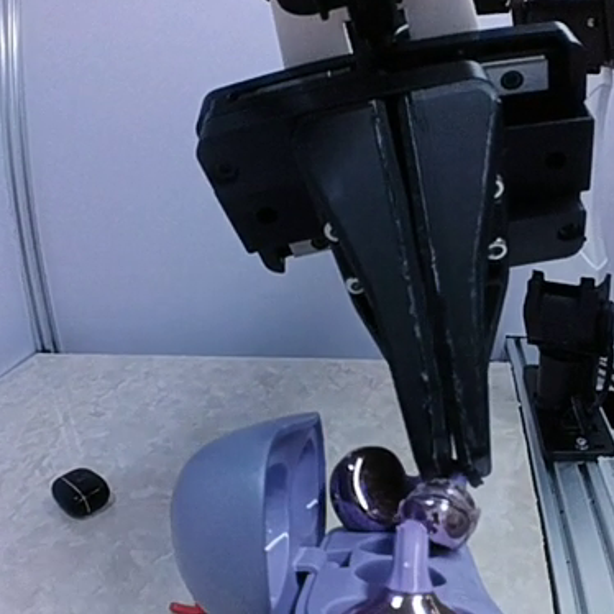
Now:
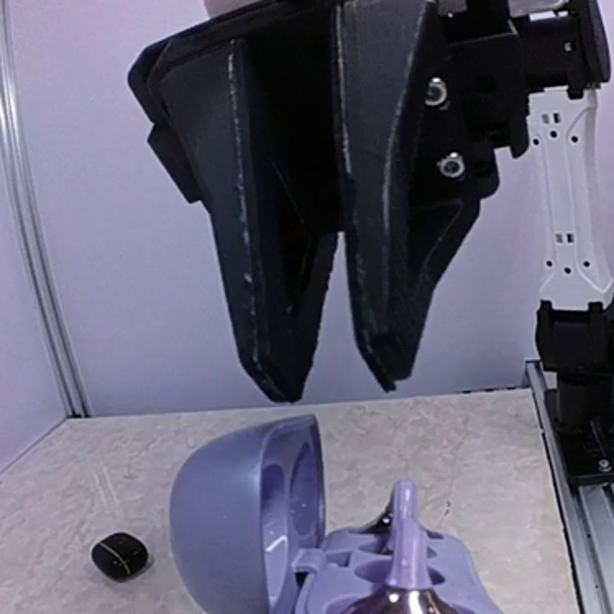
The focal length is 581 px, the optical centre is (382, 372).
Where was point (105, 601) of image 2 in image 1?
[62, 538]
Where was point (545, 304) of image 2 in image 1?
[537, 274]
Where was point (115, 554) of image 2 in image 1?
[76, 489]
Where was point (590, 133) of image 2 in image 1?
[602, 109]
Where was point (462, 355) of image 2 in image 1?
hidden
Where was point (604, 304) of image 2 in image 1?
[597, 281]
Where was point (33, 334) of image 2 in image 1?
[10, 263]
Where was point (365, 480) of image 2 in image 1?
[337, 436]
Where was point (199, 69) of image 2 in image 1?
moved
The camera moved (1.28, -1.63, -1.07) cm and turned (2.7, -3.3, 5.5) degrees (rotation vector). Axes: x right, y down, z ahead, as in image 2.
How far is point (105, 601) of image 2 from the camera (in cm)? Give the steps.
Same point in image 1: (62, 538)
Lens distortion: too large to triangulate
Depth by eye ≈ 42.4 cm
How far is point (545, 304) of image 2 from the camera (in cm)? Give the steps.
Same point in image 1: (537, 274)
Lens distortion: small
With the camera's turn undone = (537, 274) rotated by (-2.7, 3.3, -5.5) degrees = (563, 284)
Parallax in y = 284 - 304 = -20 px
Pixels from centre = 284 - 372 = -88 px
Depth = (focal length × move down - pixels from centre × move ahead) / parallax = (581 × (-1.63) - (-88) × (-1.07)) / (-20) = (-947.03 - 94.16) / (-20) = -1041.19 / (-20) = 52.1 cm
